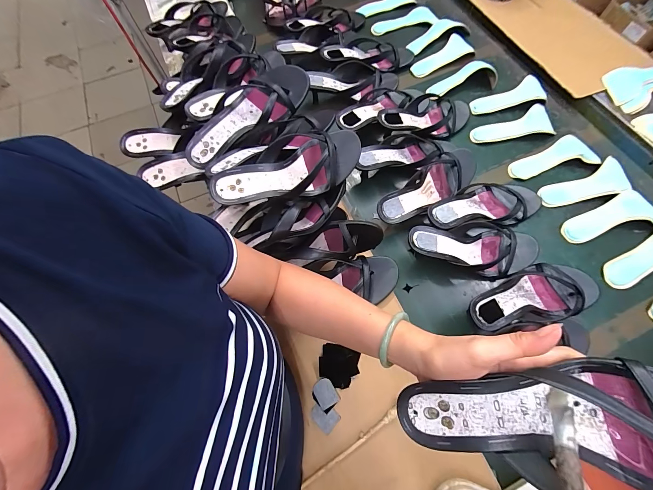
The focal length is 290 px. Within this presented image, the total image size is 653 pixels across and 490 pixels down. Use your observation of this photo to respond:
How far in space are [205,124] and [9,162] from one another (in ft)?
1.190

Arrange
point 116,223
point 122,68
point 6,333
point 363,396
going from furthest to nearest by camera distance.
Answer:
point 122,68
point 363,396
point 116,223
point 6,333

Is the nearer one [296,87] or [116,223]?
[116,223]

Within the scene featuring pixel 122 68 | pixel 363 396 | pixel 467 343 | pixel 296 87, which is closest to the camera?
pixel 467 343

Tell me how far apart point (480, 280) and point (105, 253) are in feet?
1.793

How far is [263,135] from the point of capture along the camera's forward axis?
1.658 feet

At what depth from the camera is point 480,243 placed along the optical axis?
0.545m

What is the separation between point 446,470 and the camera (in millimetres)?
396

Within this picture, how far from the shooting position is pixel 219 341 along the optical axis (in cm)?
22.9

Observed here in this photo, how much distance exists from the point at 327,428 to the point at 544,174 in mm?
638

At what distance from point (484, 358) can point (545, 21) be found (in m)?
1.065

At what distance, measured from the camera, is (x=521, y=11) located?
83.2 cm

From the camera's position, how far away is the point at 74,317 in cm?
16.2

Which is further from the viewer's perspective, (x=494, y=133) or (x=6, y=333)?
(x=494, y=133)

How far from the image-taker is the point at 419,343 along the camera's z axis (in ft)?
0.898

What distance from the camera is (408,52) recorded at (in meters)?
0.771

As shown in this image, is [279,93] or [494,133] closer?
[279,93]

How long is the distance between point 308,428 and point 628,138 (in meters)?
0.873

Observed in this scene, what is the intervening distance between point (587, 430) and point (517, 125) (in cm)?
63.3

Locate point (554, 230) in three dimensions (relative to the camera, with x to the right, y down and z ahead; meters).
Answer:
(0.437, -0.028, 0.557)

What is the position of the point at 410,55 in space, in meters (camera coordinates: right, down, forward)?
(0.222, -0.498, 0.765)

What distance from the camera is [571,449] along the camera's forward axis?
0.633 ft

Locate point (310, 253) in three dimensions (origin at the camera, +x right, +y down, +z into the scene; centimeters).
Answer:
(-2.4, 1.3, 43.7)
